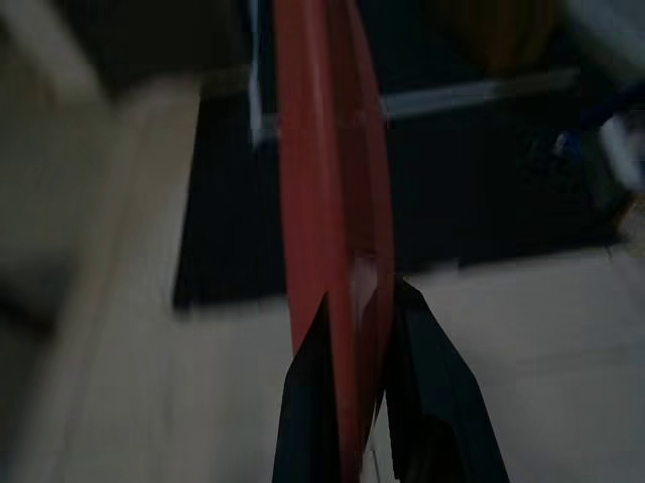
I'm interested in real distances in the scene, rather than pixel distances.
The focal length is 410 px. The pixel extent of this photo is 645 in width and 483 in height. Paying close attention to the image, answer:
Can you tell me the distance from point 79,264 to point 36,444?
0.370 m

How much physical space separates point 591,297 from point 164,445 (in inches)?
32.54

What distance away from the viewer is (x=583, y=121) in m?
1.011

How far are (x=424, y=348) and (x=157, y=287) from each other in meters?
0.897

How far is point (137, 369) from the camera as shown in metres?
0.792

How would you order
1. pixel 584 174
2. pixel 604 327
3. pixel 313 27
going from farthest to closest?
pixel 584 174
pixel 604 327
pixel 313 27

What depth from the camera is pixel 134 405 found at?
75.9 cm

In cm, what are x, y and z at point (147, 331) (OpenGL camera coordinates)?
(-35.4, -18.7, -83.0)

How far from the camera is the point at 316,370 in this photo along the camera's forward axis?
70 mm

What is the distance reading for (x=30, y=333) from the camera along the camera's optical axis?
0.862 m

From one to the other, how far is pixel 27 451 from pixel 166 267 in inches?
16.00

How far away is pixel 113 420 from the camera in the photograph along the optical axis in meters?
0.752

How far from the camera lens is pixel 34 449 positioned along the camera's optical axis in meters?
0.751

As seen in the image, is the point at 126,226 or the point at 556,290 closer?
the point at 556,290

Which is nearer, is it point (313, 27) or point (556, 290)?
point (313, 27)

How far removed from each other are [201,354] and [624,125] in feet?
3.311

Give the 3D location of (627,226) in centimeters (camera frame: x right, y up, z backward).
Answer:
(60.5, 2.4, -82.1)

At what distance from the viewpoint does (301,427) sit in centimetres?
6.5

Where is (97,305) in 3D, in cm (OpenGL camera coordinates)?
(-48.1, -14.1, -87.5)

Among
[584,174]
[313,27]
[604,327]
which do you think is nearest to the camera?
[313,27]

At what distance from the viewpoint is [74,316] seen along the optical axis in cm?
86.7

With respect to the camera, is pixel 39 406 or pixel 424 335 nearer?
pixel 424 335

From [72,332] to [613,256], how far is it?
3.629ft
